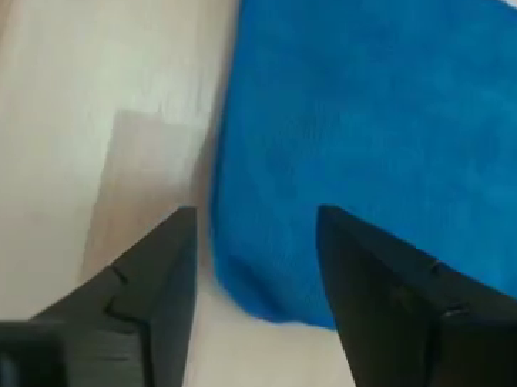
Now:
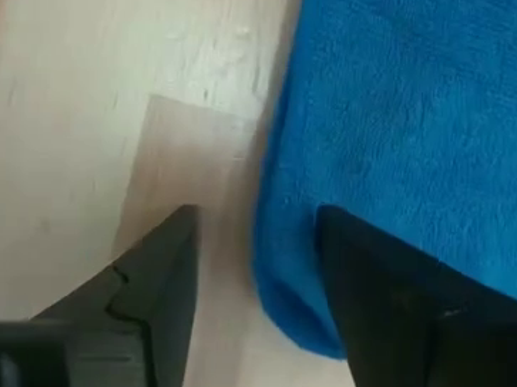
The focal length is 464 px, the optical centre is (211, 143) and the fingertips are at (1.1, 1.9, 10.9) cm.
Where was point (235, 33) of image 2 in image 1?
[183, 64]
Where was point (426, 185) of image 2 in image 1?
[342, 181]
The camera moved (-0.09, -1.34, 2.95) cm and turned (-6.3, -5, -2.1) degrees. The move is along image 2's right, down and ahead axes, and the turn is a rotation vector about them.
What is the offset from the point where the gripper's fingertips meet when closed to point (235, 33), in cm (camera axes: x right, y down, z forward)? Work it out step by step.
In image 1: (183, 64)
Lens distortion: small
With the camera's turn undone = (183, 64) rotated by (6.3, 5, 2.1) degrees = (227, 10)
Parallax in y = 10 - 33 = -23 px
Pixels from centre = 10 - 143 = -133 px
Depth = (focal length × move down - pixels from centre × move ahead) / parallax = (464 × (-1.34) - (-133) × 2.95) / (-23) = (-621.76 - (-392.35)) / (-23) = -229.41 / (-23) = 10.0 cm
Right of the camera = (x - centre x) × depth / focal length = (235 - 211) × 10.0 / 464 = 0.5 cm
Down from the camera = (y - centre y) × depth / focal length = (33 - 143) × 10.0 / 464 = -2.4 cm
From the fingertips = (right, down, depth) - fingertips = (0.5, -2.4, 10.0) - (1.1, 1.9, 10.9) = (-0.6, -4.3, -0.9) cm
Between the fingers? no
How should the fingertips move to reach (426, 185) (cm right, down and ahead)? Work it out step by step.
In image 1: (342, 181)
Lens distortion: small
With the camera's turn undone = (342, 181) rotated by (6.3, 5, 2.1) degrees = (386, 136)
Parallax in y = 136 - 185 = -49 px
Pixels from centre = 136 - 143 = -7 px
Depth = (focal length × move down - pixels from centre × move ahead) / parallax = (464 × (-1.34) - (-7) × 2.95) / (-49) = (-621.76 - (-20.65)) / (-49) = -601.11 / (-49) = 12.3 cm
Right of the camera = (x - centre x) × depth / focal length = (426 - 211) × 12.3 / 464 = 5.7 cm
Down from the camera = (y - centre y) × depth / focal length = (185 - 143) × 12.3 / 464 = 1.1 cm
From the fingertips = (right, down, depth) - fingertips = (5.7, 1.1, 12.3) - (1.1, 1.9, 10.9) = (4.6, -0.8, 1.4) cm
Between the fingers? no
